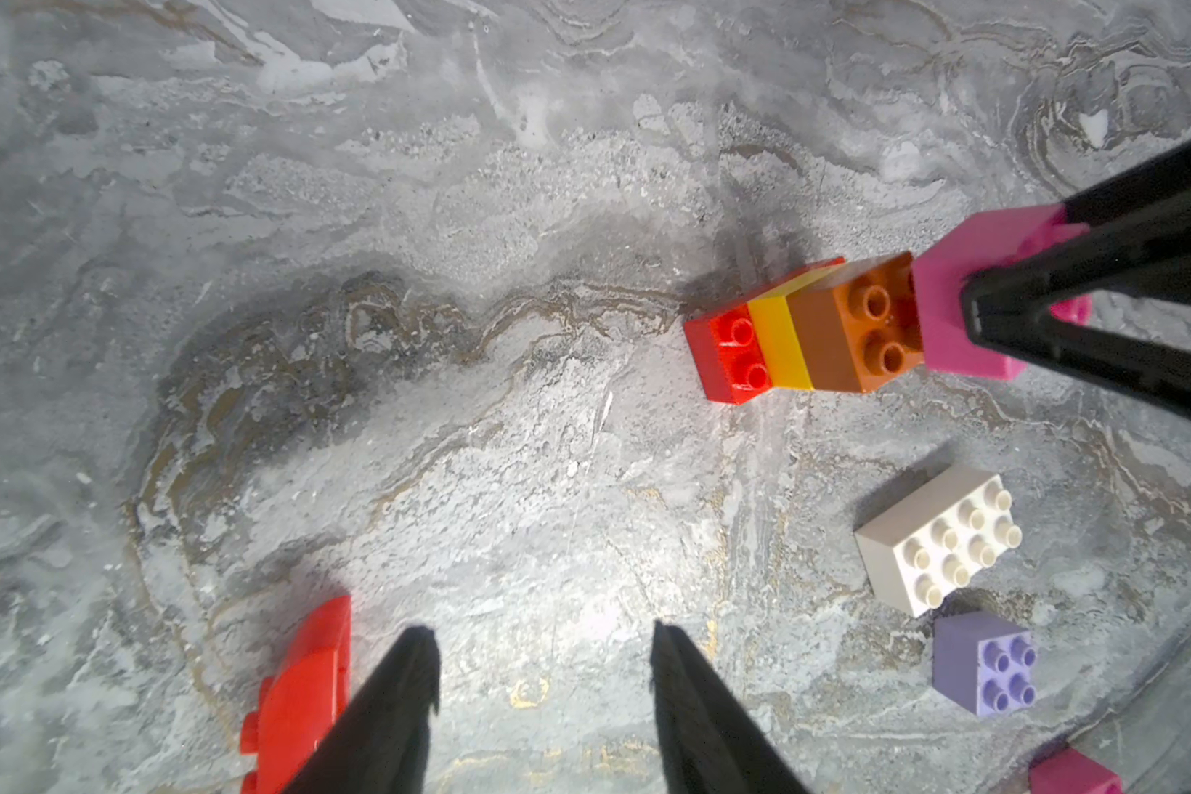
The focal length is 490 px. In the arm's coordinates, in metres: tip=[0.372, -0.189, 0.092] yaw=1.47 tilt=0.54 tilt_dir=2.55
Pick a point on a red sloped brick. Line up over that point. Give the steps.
Red sloped brick: at (301, 699)
Where the gripper would land: (485, 533)
Gap right in the picture: about -0.053 m
Gap up in the picture: about -0.029 m
Picture right, in the arm's axes = (cos(yaw), sin(yaw)) = (cos(1.47), sin(1.47)) = (0.101, 0.995)
Picture up, in the arm's axes = (-sin(yaw), cos(yaw)) = (-0.995, 0.101)
Move = gap right * picture right + gap up * picture up = -0.053 * (0.101, 0.995) + (-0.029) * (-0.995, 0.101) = (0.024, -0.056) m
New position = tip + move = (0.372, -0.189) + (0.024, -0.056) = (0.396, -0.245) m
Distance to move = sqrt(0.024^2 + (-0.056)^2) = 0.061 m
Lined up to begin with (within 0.02 m)? 0.061 >= 0.02, so no
